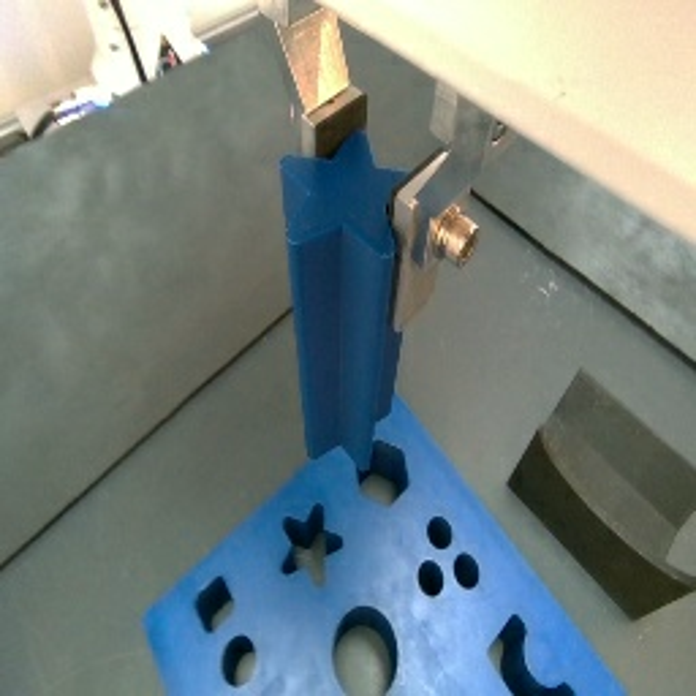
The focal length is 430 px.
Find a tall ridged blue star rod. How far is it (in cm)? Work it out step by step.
Position in the image: (333, 316)
Edge pixels: (291, 303), (394, 295)
Span in the image = √((394 − 291)² + (303 − 295)²) = 103 px
Physical span ≈ 3.1 cm
Distance = focal length × physical span ÷ span in the image = 430 × 3.1 ÷ 103 = 12.9 cm
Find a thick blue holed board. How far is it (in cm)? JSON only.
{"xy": [246, 621], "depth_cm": 28.5}
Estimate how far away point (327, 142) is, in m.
0.134
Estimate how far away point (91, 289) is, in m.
0.367
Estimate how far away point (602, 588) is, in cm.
34.2
